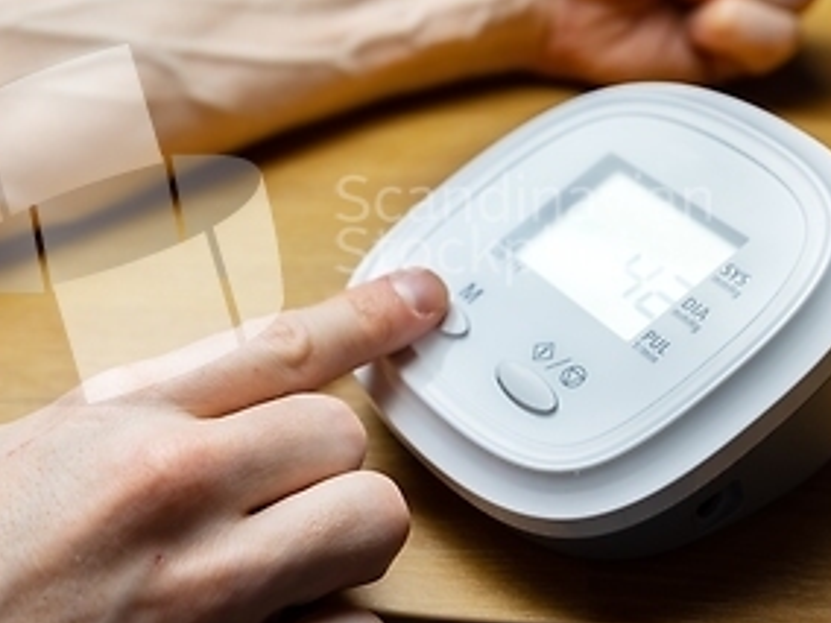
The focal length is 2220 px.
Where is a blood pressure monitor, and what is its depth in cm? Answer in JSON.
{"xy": [636, 320], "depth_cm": 53.4}
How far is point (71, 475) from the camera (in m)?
0.51
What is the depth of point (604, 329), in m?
0.54
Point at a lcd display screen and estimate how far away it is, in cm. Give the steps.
Position in the image: (624, 250)
Endpoints: (522, 247), (732, 253)
Size in pixels = sqrt((732 - 522)**2 + (253 - 247)**2) = 210 px
Real size ~ 5.2 cm
Distance = focal length * real size / size in pixels = 2220 * 5.2 / 210 = 55.0 cm
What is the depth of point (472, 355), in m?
0.54
